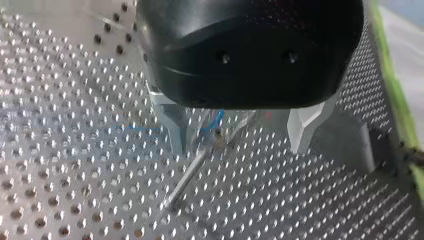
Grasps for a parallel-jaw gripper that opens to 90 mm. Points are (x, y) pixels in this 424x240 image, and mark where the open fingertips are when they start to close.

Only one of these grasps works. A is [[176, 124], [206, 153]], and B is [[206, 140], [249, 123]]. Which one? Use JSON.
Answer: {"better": "B", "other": "misses"}

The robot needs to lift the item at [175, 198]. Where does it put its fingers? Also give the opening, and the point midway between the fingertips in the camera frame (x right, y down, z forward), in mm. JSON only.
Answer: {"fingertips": [[207, 116], [240, 162]], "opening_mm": 50, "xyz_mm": [8, 10, 255]}

